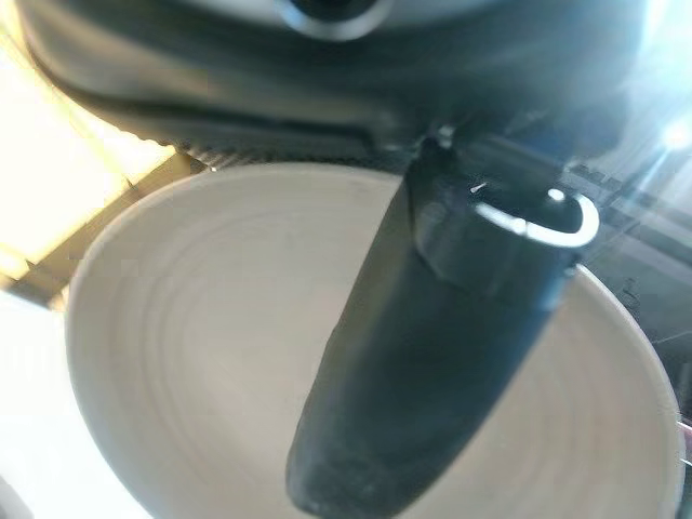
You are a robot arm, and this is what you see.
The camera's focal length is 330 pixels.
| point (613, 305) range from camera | 8.0 cm. |
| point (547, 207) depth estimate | 5.0 cm. |
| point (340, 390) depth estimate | 6.1 cm. |
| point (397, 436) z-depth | 6.2 cm. |
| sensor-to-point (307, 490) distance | 7.2 cm. |
